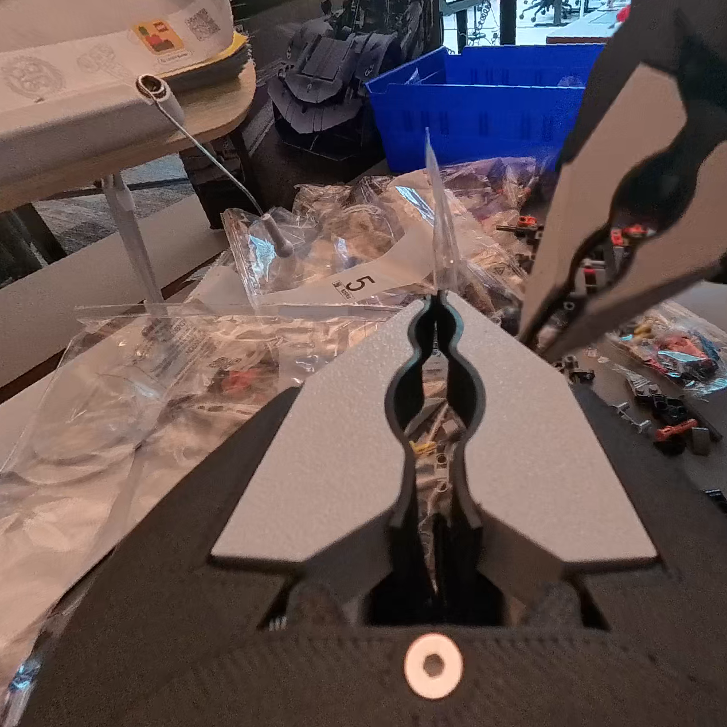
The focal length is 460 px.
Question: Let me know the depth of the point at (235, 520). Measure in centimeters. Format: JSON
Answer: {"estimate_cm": 7.4}

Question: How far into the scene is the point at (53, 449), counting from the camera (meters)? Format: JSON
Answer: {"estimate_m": 0.305}

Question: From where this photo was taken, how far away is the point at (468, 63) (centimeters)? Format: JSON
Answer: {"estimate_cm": 61.4}

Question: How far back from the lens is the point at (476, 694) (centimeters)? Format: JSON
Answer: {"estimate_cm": 4.7}

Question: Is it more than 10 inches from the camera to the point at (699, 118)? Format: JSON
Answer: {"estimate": false}

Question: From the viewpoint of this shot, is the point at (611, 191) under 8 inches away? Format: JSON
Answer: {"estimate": true}

